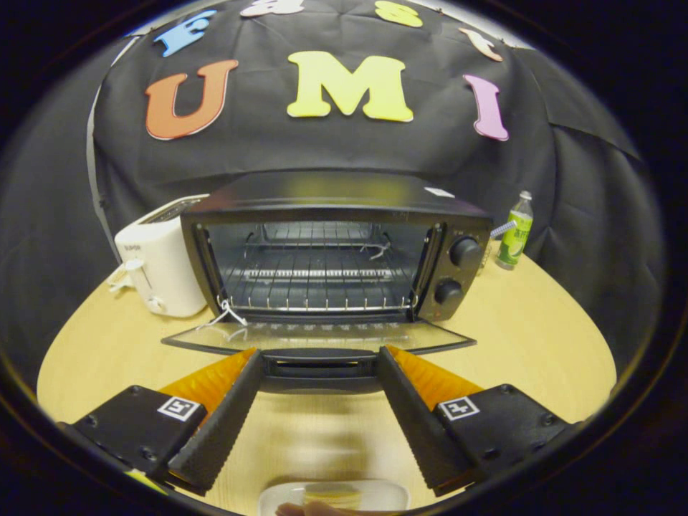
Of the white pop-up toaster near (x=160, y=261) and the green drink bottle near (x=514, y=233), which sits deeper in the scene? green drink bottle
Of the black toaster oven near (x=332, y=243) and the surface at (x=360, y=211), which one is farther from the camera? black toaster oven near (x=332, y=243)
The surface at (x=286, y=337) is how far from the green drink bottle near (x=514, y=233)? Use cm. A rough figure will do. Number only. 50
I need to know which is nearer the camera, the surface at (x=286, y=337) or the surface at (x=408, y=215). surface at (x=408, y=215)
